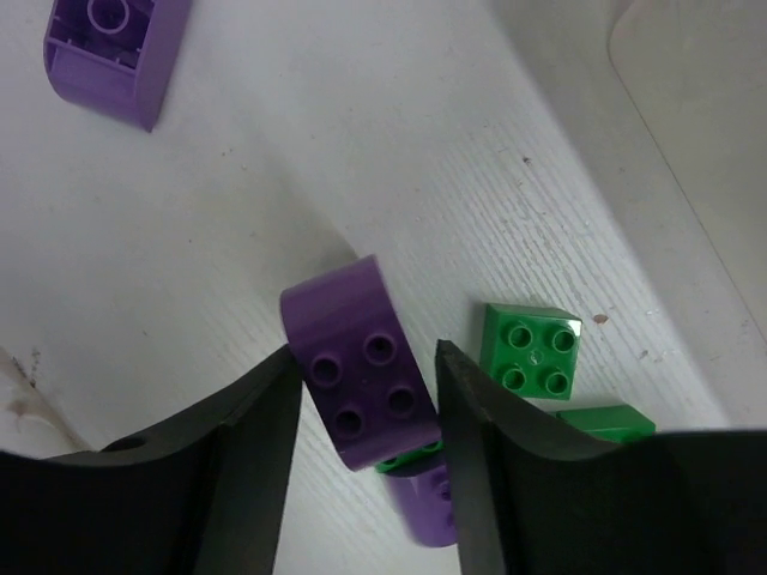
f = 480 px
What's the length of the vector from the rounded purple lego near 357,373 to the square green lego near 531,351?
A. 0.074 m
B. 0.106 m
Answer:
A. 0.074 m
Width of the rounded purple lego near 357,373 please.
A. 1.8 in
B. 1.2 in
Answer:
B. 1.2 in
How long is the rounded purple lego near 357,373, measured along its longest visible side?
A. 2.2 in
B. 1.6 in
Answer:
A. 2.2 in
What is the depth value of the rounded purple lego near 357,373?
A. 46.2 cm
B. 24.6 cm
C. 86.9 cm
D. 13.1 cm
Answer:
D. 13.1 cm
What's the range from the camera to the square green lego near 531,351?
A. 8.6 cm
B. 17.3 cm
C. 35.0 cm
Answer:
B. 17.3 cm
